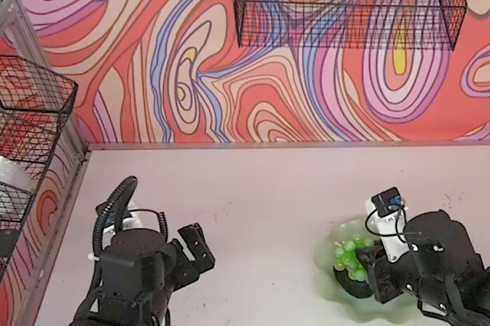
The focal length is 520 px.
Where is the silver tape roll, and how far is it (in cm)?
(11, 179), 74.7 cm
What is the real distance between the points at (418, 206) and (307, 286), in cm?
31.5
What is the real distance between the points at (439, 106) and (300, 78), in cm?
32.9
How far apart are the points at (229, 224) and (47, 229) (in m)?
0.40
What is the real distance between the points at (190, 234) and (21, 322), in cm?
52.7
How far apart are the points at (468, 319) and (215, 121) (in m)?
0.82
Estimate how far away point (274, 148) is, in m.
1.28
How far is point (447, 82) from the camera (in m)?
1.16
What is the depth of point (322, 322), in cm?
92.1
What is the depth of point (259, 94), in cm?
116.8
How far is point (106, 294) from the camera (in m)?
0.56
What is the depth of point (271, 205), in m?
1.14
